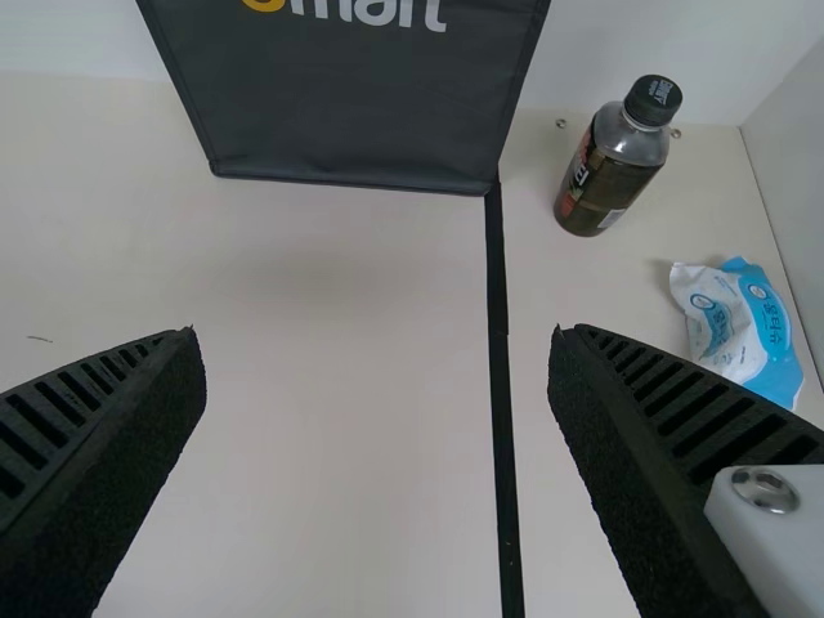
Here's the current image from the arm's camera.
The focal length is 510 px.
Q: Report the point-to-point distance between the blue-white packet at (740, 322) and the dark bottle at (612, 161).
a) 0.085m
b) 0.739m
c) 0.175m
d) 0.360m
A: c)
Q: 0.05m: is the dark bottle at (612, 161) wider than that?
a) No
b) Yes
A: b)
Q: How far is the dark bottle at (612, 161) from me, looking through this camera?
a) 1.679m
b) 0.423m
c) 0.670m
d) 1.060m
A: b)
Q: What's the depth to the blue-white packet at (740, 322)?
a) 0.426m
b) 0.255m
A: a)
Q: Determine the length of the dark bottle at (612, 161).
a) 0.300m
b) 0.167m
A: b)
